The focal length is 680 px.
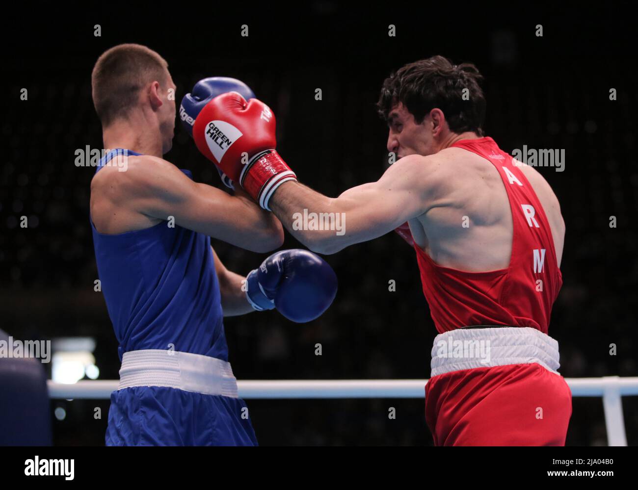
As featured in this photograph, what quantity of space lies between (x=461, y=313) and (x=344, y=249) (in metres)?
5.43

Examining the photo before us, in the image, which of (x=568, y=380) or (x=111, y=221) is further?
(x=568, y=380)

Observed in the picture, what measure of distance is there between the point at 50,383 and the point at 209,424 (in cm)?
111

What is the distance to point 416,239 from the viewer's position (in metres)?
2.38

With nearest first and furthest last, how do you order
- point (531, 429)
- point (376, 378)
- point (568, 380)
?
point (531, 429) < point (568, 380) < point (376, 378)

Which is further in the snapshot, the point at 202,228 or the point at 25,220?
the point at 25,220

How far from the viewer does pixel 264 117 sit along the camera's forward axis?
2361mm

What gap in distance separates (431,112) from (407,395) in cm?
116

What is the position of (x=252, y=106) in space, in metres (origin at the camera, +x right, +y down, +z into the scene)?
(-0.23, -0.49, 2.38)

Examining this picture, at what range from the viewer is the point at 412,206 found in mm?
2215

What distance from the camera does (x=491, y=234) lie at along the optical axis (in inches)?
87.5

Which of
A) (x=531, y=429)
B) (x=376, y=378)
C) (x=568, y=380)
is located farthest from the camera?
(x=376, y=378)

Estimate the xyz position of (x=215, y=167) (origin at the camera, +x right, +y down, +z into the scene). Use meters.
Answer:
(-1.34, -1.00, 8.76)

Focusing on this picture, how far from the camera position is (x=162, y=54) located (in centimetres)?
954

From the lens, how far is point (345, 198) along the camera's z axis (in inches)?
89.5

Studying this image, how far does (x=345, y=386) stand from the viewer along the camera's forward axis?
9.24 ft

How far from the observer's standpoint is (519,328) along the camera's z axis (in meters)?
2.16

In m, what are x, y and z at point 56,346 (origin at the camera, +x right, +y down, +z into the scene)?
(-2.83, 1.10, 7.32)

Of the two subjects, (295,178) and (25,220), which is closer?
(295,178)

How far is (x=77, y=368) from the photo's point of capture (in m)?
7.15

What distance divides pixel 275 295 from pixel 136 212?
0.61m

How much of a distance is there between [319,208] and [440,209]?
1.32 feet

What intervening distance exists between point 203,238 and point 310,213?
405 millimetres
